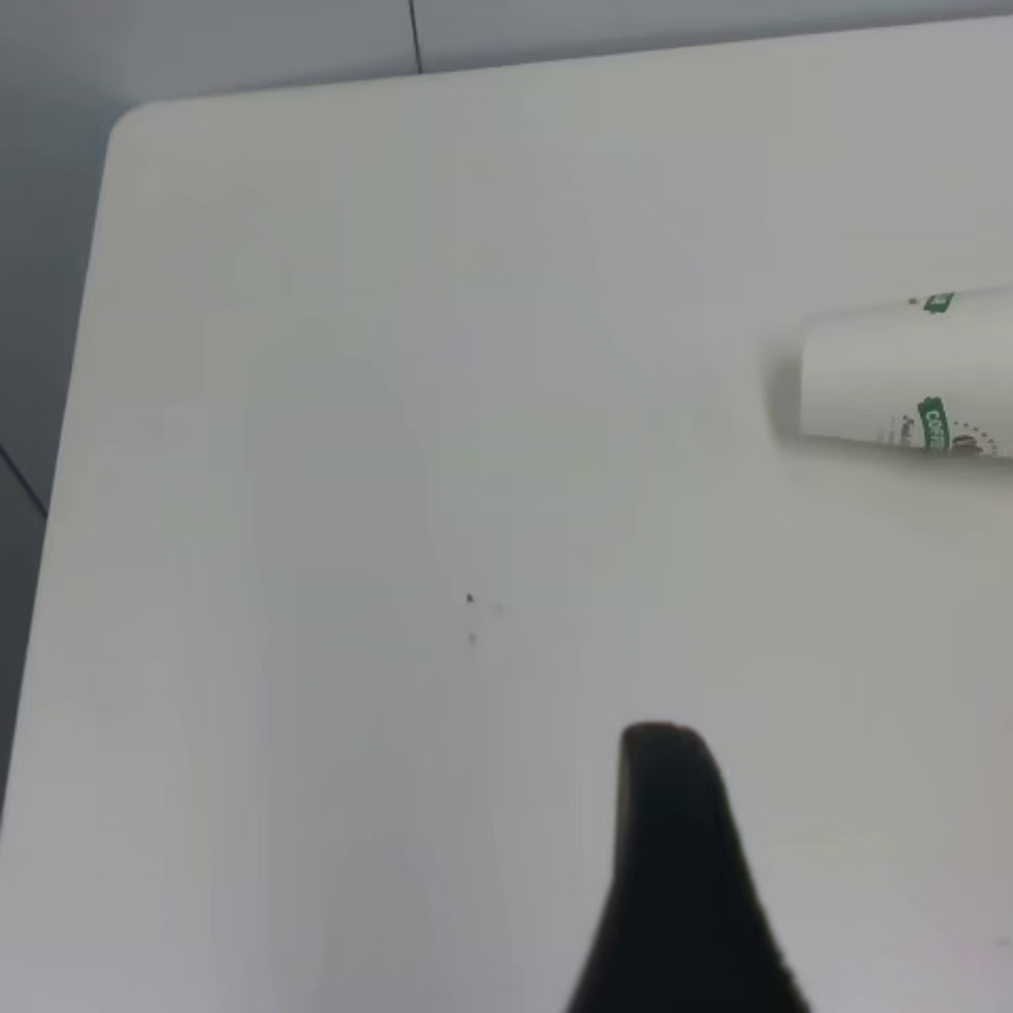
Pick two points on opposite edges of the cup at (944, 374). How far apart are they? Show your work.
Real span ~ 7.0 cm
Edges: (937, 450), (952, 294)
Span in the image = sqrt((952 - 937)**2 + (450 - 294)**2) = 157 px
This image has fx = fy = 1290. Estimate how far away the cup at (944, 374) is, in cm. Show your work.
Distance = focal length * real span / span in the image = 1290 * 7.0 / 157 = 57.5 cm
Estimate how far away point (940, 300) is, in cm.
58.2
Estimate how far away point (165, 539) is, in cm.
64.9
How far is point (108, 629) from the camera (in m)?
0.626
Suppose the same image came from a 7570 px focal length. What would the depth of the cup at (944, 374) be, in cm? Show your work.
Distance = focal length * real span / span in the image = 7570 * 7.0 / 157 = 337.5 cm
